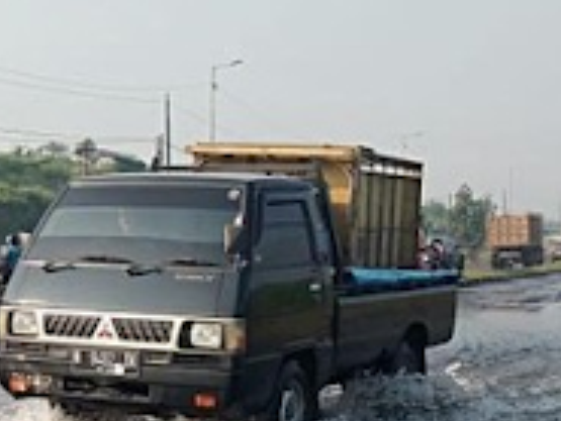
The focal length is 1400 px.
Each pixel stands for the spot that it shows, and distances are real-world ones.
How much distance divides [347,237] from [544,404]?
3.75 meters

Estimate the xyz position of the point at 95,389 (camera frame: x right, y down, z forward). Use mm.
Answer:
(-1202, 1162, 9013)

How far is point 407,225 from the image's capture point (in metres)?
18.3

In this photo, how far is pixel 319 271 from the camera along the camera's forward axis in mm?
10394

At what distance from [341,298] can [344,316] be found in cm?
16

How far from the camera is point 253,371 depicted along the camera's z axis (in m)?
9.04

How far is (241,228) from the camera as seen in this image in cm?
933

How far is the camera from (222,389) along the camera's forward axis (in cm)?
873

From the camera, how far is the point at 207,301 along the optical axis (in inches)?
353

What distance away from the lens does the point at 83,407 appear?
9.24 meters

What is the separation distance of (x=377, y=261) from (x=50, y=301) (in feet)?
27.6

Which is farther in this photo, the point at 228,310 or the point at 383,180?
the point at 383,180

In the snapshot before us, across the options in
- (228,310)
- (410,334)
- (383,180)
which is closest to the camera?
(228,310)

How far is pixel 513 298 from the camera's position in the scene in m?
35.4

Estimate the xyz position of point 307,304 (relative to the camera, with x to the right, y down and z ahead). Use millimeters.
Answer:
(194, 680, 10086)

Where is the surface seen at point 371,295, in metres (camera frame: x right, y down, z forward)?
(0.74, 0.70, 11.44)

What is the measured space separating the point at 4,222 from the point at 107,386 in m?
62.7

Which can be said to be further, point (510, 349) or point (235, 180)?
point (510, 349)

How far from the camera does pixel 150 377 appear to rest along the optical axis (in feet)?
29.0

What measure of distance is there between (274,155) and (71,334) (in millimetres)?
7474

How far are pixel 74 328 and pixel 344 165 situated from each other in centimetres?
748

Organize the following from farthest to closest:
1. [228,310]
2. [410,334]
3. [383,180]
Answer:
[383,180]
[410,334]
[228,310]
